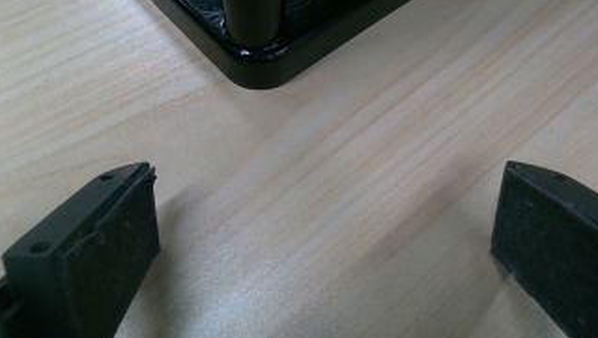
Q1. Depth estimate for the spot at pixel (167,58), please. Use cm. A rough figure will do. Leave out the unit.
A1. 13

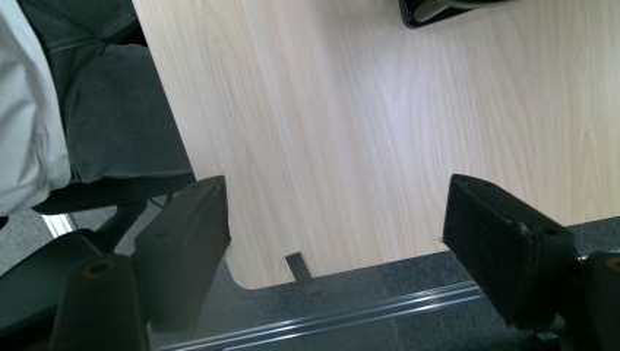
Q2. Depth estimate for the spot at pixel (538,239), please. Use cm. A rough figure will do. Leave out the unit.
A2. 7

